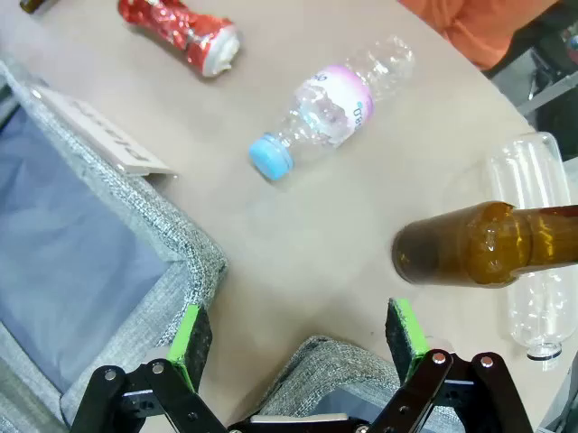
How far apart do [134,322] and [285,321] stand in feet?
0.38

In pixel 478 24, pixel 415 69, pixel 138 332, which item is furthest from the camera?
pixel 478 24

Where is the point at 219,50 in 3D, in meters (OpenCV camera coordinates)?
(-0.054, -0.132, 0.223)

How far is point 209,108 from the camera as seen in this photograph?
0.848ft

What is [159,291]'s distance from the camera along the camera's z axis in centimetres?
21.6

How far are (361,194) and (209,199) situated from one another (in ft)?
0.41

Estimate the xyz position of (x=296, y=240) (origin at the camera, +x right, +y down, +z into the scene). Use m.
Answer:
(0.006, 0.014, 0.255)

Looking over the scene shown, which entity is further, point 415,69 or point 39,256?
point 415,69

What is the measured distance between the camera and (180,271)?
21.6cm

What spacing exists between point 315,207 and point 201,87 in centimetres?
14.3

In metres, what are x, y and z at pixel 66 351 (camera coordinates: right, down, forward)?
(-0.181, 0.105, 0.208)

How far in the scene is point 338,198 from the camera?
26.5 cm

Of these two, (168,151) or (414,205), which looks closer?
(168,151)

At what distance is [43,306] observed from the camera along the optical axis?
21.0 centimetres

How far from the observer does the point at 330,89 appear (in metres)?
0.22

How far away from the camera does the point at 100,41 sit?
0.825 ft

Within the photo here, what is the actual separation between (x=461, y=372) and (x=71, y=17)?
43.2 centimetres

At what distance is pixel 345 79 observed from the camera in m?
0.22

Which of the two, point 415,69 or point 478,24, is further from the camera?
point 478,24

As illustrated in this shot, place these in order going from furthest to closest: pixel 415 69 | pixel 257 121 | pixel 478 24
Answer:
1. pixel 478 24
2. pixel 415 69
3. pixel 257 121

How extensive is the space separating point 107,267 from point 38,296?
0.246 ft

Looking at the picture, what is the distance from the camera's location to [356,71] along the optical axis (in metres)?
0.28

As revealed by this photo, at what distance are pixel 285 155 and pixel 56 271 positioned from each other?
205mm
